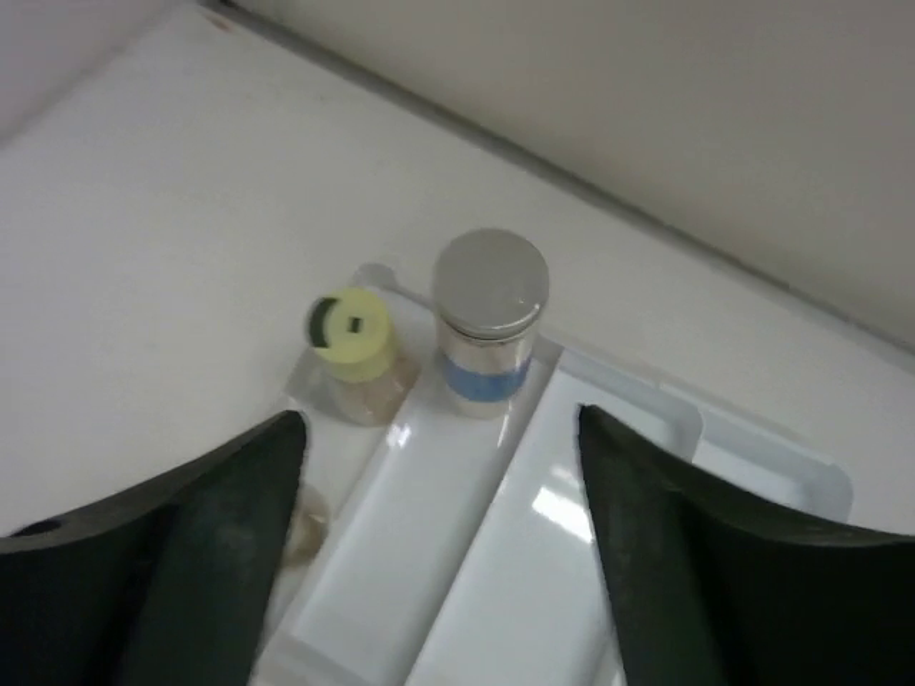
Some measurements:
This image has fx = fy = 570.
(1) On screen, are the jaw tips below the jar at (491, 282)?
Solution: yes
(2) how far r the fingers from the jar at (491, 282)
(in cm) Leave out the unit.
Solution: 13
